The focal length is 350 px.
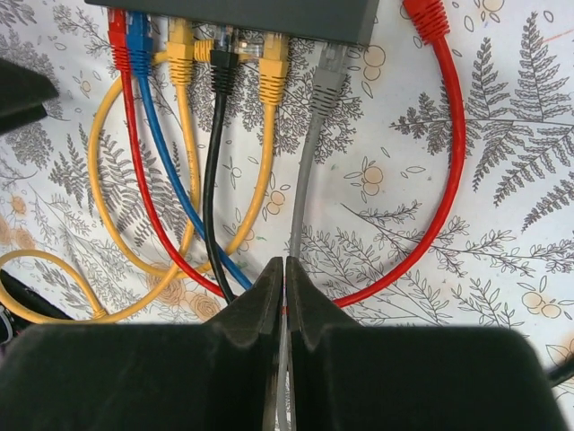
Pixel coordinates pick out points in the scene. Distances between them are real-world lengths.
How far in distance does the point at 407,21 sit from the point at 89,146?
0.229 meters

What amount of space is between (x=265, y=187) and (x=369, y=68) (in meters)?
0.087

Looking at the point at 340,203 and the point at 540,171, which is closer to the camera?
the point at 540,171

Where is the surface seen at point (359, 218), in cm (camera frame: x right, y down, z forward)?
(4.2, -0.1, 20.4)

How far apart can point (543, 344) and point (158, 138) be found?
253 mm

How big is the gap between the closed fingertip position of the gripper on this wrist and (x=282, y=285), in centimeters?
3.7

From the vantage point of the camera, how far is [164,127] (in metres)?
0.235

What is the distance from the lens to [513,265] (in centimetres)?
18.0

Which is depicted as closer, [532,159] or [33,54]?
[532,159]

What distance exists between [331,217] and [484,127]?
9.2cm

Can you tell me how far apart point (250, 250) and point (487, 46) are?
0.571 ft

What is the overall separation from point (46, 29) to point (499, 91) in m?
0.291

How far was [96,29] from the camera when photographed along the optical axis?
0.755 ft

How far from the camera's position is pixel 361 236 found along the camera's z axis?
0.681ft

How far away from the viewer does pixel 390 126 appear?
7.12 inches

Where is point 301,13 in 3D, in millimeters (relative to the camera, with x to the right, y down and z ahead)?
(6, -91, 155)

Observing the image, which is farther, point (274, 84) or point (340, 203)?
point (340, 203)

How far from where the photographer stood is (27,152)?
11.83 inches

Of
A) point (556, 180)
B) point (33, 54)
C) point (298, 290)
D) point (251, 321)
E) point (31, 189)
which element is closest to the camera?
point (251, 321)

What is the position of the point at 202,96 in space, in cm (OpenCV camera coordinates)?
(-5.3, -7.6, 21.7)

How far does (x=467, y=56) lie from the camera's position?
0.518ft

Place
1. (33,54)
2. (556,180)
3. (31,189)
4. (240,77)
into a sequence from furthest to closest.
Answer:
(31,189)
(33,54)
(240,77)
(556,180)

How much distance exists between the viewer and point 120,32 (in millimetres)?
203

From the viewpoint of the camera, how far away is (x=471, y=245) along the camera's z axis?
0.185 m

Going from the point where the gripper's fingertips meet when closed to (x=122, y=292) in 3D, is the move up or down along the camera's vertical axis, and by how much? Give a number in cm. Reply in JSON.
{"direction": "down", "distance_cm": 4.6}

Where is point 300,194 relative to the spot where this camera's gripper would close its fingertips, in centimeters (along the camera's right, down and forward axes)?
(0.9, -3.3, 5.2)

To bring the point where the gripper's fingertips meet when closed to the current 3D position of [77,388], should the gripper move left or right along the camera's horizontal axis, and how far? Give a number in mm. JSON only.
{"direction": "left", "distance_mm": 17}
